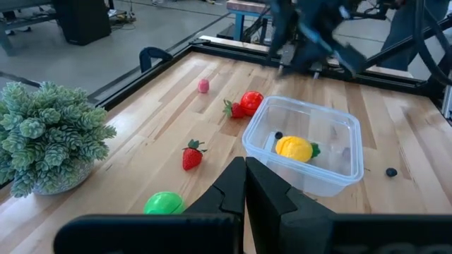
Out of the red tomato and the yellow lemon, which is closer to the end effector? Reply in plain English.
The yellow lemon is nearest.
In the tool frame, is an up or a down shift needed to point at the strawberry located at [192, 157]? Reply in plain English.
It's down.
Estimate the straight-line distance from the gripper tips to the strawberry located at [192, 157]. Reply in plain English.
It's 26.5 centimeters.
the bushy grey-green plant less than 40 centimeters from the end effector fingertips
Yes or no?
Yes.
